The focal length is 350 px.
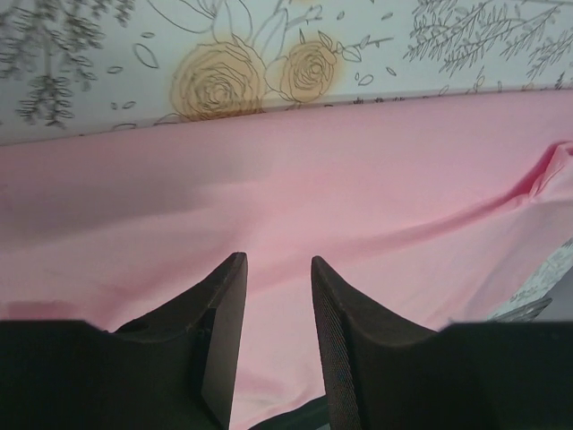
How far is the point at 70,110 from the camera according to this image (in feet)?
0.391

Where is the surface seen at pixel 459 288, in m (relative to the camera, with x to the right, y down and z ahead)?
(0.215, 0.084, 0.415)

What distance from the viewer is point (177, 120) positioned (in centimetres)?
13.9

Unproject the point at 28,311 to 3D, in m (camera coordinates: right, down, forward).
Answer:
(-0.116, 0.043, 0.160)

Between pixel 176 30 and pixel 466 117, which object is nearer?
pixel 176 30

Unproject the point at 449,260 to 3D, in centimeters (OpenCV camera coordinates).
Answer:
(17.0, 4.2, 34.8)

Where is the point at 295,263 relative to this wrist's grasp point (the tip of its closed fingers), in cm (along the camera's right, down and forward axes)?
(1.2, 1.2, 8.2)

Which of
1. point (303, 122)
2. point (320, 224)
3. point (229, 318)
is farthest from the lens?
point (320, 224)

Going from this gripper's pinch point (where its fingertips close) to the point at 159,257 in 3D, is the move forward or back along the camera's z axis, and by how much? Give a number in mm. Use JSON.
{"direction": "forward", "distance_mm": 27}

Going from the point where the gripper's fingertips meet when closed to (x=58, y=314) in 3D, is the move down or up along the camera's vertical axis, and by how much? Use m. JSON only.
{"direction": "down", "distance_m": 0.029}

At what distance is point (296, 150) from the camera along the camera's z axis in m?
0.175

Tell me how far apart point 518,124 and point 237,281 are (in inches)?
9.97

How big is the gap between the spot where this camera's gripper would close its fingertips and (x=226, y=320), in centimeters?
5.8

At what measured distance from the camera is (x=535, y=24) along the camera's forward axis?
0.200 metres

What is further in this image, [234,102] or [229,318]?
[234,102]

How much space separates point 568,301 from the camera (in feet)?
2.222

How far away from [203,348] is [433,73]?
0.185m

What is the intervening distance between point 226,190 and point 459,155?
17.2 cm

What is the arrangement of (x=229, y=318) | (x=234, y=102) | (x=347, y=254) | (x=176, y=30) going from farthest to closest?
(x=347, y=254) > (x=234, y=102) > (x=176, y=30) > (x=229, y=318)

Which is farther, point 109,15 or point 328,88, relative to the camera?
point 328,88

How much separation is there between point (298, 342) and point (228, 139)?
212mm

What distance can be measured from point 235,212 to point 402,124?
0.352 feet

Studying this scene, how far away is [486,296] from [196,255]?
18.14 inches

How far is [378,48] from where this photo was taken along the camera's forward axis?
0.161 m

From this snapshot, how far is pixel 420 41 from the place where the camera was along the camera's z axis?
0.170 meters

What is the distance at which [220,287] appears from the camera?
0.334 ft

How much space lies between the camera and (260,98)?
0.149 metres
